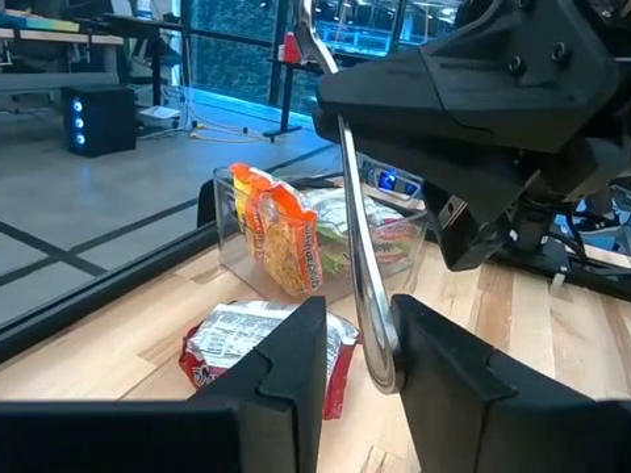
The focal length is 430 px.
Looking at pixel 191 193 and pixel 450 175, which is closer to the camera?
pixel 450 175

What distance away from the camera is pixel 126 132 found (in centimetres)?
353.4

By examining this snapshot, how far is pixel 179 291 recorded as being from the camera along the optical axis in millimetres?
440

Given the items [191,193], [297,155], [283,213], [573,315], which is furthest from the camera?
[297,155]

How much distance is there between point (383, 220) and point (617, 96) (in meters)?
0.365

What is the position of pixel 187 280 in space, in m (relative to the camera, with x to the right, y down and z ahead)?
(-0.136, 0.047, 0.457)

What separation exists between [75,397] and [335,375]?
0.187 metres

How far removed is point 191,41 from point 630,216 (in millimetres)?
4304

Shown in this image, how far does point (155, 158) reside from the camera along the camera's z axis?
137.61 inches

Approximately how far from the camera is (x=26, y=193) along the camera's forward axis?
8.525 feet

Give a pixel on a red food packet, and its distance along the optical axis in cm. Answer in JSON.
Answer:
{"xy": [230, 334], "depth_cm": 32.0}

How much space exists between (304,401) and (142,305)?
0.385m

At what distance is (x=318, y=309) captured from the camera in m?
0.096

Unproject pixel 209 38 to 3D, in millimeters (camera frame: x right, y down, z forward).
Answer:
(-1104, -2070, 4475)

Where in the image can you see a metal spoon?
(354, 237)

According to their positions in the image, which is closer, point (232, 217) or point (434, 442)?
point (434, 442)

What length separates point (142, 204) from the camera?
2.653m

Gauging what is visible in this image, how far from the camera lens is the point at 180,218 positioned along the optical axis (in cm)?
254.6

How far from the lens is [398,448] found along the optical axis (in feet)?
0.986
